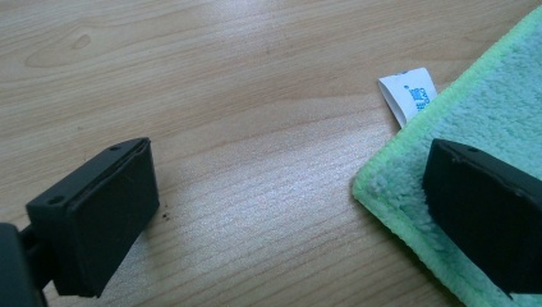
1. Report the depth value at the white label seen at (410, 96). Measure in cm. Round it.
Its depth is about 11 cm.
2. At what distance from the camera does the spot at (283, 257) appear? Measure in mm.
Depth: 90 mm.
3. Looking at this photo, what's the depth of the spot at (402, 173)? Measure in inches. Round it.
Estimated at 3 in.
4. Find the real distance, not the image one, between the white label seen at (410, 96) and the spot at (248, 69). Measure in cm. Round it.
About 7 cm.
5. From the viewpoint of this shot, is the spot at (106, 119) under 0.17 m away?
yes
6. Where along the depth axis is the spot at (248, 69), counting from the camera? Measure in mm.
The spot at (248, 69) sits about 120 mm away.
